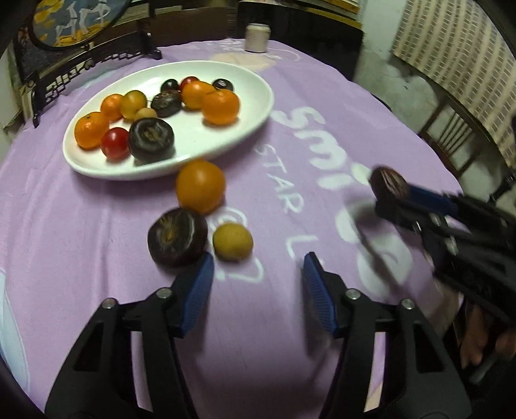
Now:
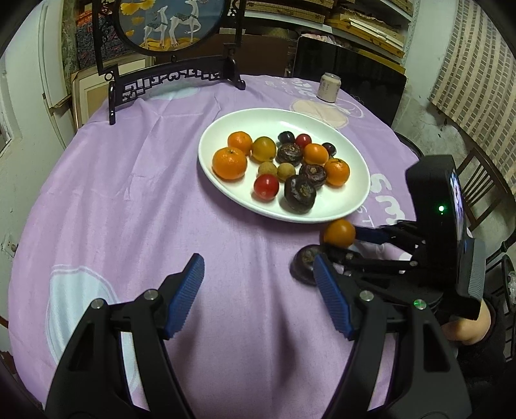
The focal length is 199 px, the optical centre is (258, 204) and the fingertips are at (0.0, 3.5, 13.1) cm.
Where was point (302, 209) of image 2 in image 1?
[152, 160]
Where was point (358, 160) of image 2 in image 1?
[261, 89]
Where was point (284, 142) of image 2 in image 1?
[163, 91]
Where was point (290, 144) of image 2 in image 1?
[166, 90]
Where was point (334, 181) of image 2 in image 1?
[214, 117]
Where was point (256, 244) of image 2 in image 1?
[99, 215]
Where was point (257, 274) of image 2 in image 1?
[91, 252]
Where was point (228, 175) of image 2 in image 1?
[87, 143]
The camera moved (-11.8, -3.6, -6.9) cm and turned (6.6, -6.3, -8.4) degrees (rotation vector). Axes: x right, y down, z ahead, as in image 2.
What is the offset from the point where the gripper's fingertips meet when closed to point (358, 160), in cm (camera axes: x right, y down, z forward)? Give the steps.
Same point in image 1: (261, 89)
Lens distortion: too large to triangulate
Depth ≈ 29.2 cm
Right of the camera ≈ 16.6 cm
Down from the camera ≈ -7.3 cm
Offset = (right, down, depth) - fingertips = (16.6, -7.3, 29.2) - (0.0, 3.5, 13.1) = (16.6, -10.8, 16.1) cm
Between the fingers? no
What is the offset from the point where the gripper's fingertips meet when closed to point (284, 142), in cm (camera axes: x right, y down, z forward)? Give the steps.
Same point in image 1: (163, 91)
Lens distortion: too large to triangulate
Depth ≈ 30.0 cm
Right of the camera ≈ 4.2 cm
Down from the camera ≈ -9.8 cm
Offset = (right, down, depth) - fingertips = (4.2, -9.8, 30.0) - (0.0, 3.5, 13.1) = (4.2, -13.3, 16.9) cm
Between the fingers? no
